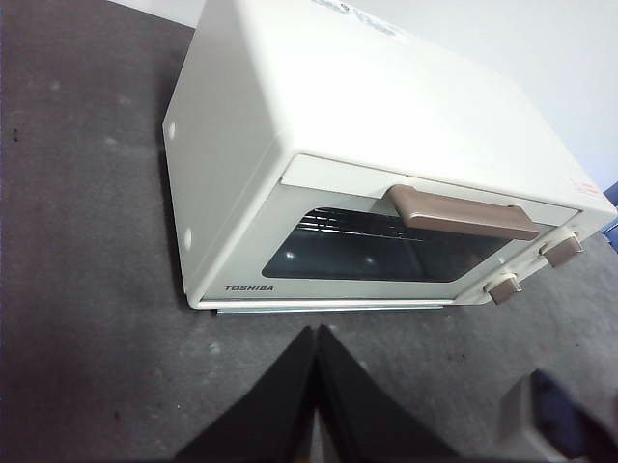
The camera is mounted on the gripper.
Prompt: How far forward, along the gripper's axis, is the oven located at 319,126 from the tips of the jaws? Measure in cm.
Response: 14.3 cm.

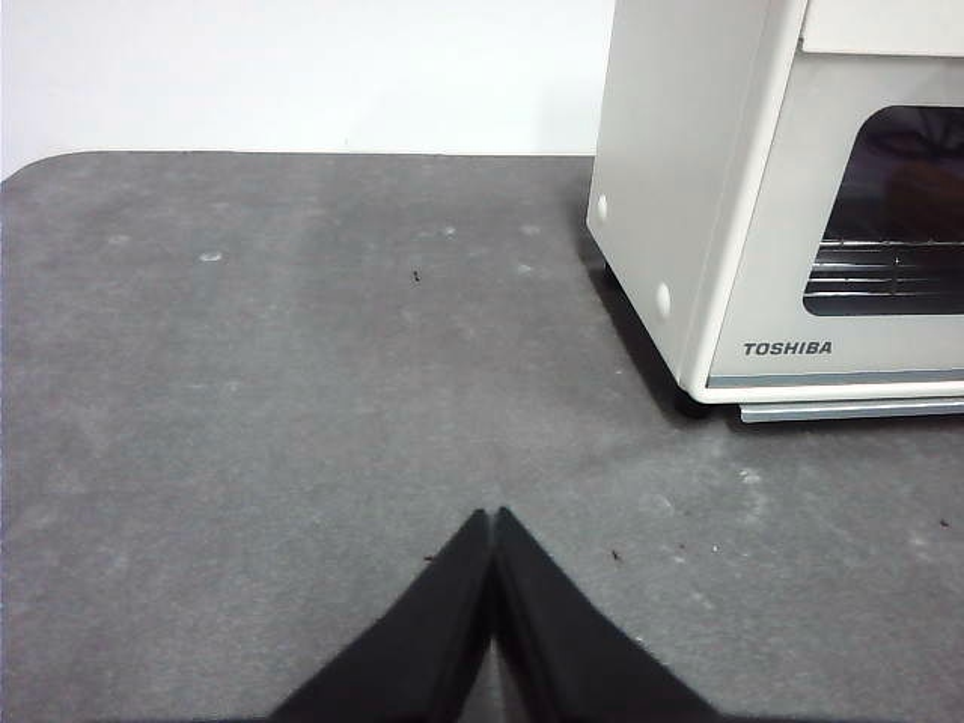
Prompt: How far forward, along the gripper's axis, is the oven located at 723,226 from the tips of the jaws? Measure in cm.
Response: 17.4 cm.

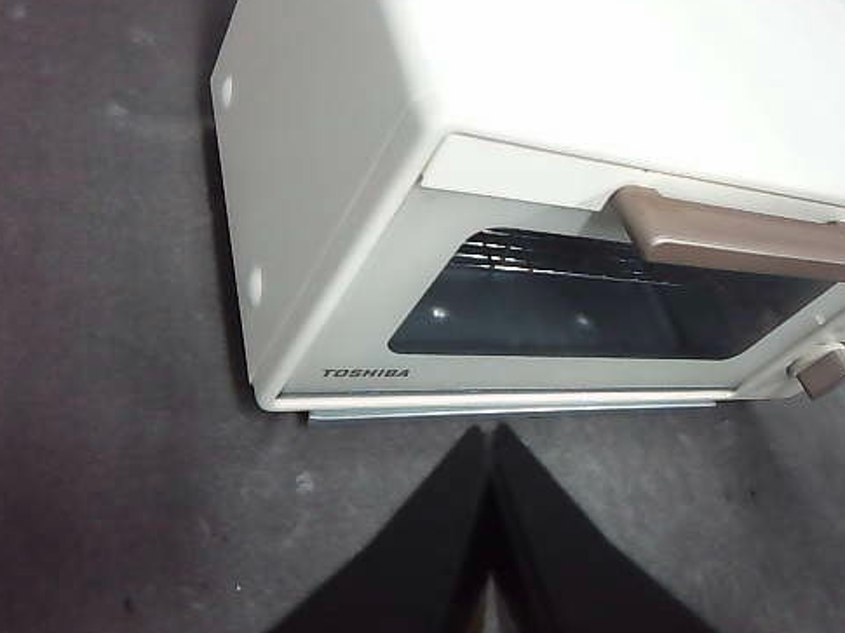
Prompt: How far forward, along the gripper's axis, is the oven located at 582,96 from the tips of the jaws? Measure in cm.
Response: 16.9 cm.

